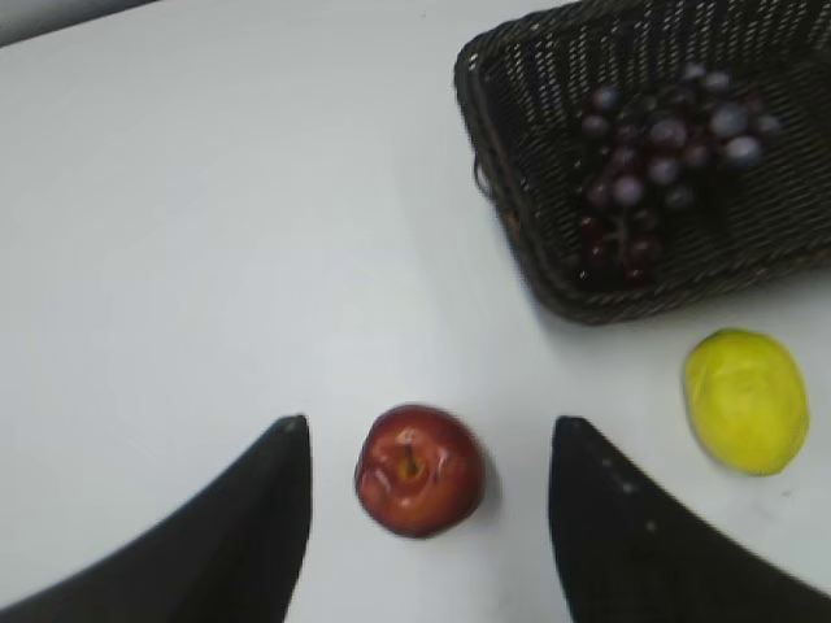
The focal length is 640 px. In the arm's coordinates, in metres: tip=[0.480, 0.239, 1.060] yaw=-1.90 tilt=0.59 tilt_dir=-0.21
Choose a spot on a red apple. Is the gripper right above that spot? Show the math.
Red apple: pixel (420, 474)
Going straight down, the gripper lands at: (456, 449)
Error right in the picture ≈ -0.019 m
Error up in the picture ≈ -0.012 m
Picture right, in the arm's axes = (cos(yaw), sin(yaw)) = (cos(-1.90), sin(-1.90)) = (-0.323, -0.946)
Picture up, in the arm's axes = (-sin(yaw), cos(yaw)) = (0.946, -0.323)
Move = error right · picture right + error up · picture up = -0.019 · (-0.323, -0.946) + (-0.012) · (0.946, -0.323) = (-0.005, 0.022) m
Target = tip + move = (0.480, 0.239) + (-0.005, 0.022) = (0.475, 0.261) m
Distance to move = √((-0.005)² + 0.022²) = 0.023 m
Lined up (within 0.02 m)? 0.023 ≥ 0.02, so no
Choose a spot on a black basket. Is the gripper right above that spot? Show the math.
Black basket: pixel (526, 74)
Going straight down, the gripper lands at: (456, 449)
Error right in the picture ≈ 0.047 m
Error up in the picture ≈ 0.238 m
Picture right, in the arm's axes = (cos(yaw), sin(yaw)) = (cos(-1.90), sin(-1.90)) = (-0.323, -0.946)
Picture up, in the arm's axes = (-sin(yaw), cos(yaw)) = (0.946, -0.323)
Move = error right · picture right + error up · picture up = 0.047 · (-0.323, -0.946) + 0.238 · (0.946, -0.323) = (0.210, -0.121) m
Target = tip + move = (0.480, 0.239) + (0.210, -0.121) = (0.690, 0.118) m
Distance to move = √(0.210² + (-0.121)²) = 0.242 m
Lined up (within 0.02 m)? 0.242 ≥ 0.02, so no
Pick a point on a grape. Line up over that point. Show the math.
Grape: pixel (729, 122)
Going straight down, the gripper lands at: (456, 449)
Error right in the picture ≈ 0.181 m
Error up in the picture ≈ 0.213 m
Picture right, in the arm's axes = (cos(yaw), sin(yaw)) = (cos(-1.90), sin(-1.90)) = (-0.323, -0.946)
Picture up, in the arm's axes = (-sin(yaw), cos(yaw)) = (0.946, -0.323)
Move = error right · picture right + error up · picture up = 0.181 · (-0.323, -0.946) + 0.213 · (0.946, -0.323) = (0.143, -0.240) m
Target = tip + move = (0.480, 0.239) + (0.143, -0.240) = (0.623, -0.001) m
Distance to move = √(0.143² + (-0.240)²) = 0.279 m
Already lined up (within 0.02 m)? 0.279 ≥ 0.02, so no
